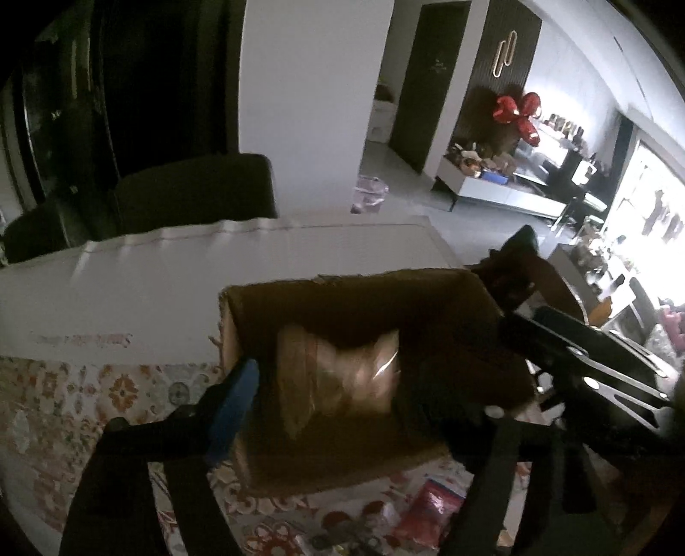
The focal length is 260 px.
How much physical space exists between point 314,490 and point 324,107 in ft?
4.108

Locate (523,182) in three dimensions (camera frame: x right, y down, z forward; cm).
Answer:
(201.4, -118.6, 217.5)

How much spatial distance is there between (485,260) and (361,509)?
586 mm

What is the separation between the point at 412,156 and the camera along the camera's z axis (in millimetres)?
2582

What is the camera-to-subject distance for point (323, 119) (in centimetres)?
100.8

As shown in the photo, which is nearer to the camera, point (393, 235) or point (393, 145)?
point (393, 235)

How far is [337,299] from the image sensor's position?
221mm

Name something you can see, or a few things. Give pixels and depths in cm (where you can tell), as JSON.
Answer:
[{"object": "clear-wrapped snack packet", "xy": [343, 381]}, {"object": "red packet", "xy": [432, 505], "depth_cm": 20.2}, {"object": "open cardboard box", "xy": [343, 290], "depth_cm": 21.3}]

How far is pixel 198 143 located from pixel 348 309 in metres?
1.348

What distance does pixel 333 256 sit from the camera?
44.8 cm

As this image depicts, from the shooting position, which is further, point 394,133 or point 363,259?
point 394,133

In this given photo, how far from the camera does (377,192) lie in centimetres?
159.7

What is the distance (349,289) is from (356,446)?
0.557 feet

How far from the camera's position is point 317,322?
0.793 ft

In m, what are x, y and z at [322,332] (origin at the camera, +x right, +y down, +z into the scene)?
(-0.016, 0.041, 0.258)

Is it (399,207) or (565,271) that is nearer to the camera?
(565,271)

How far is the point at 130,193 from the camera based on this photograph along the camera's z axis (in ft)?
1.275

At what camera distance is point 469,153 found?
5.862 ft
